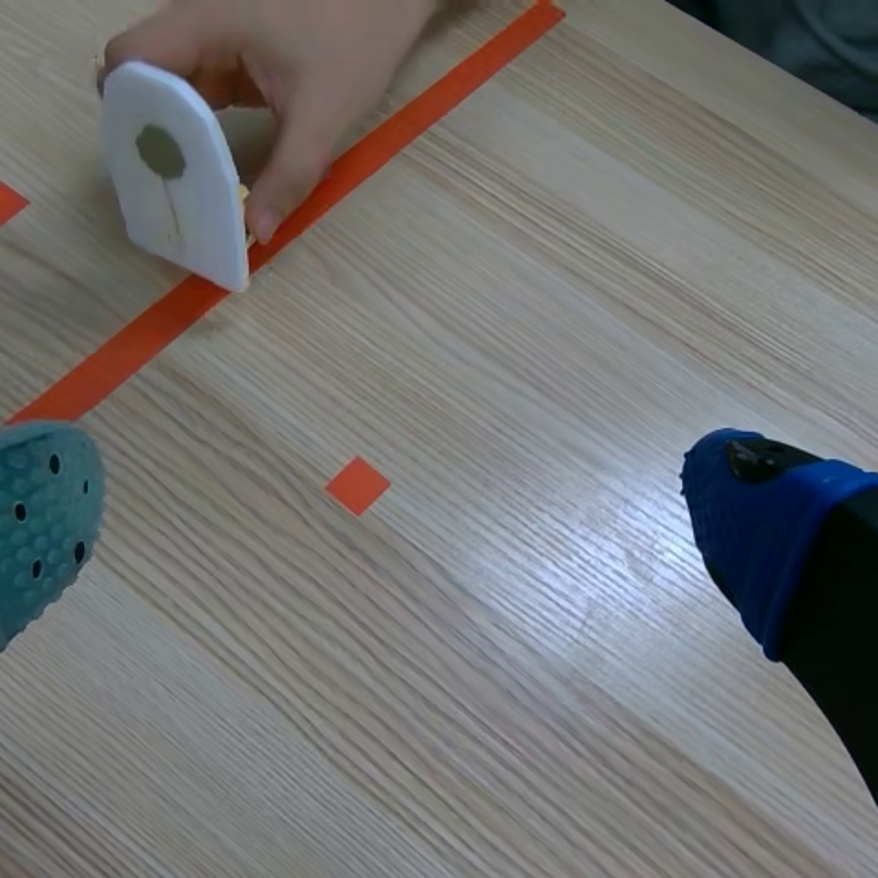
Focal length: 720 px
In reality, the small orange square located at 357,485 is 19 millimeters wide.
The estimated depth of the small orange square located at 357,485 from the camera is 299 millimeters.
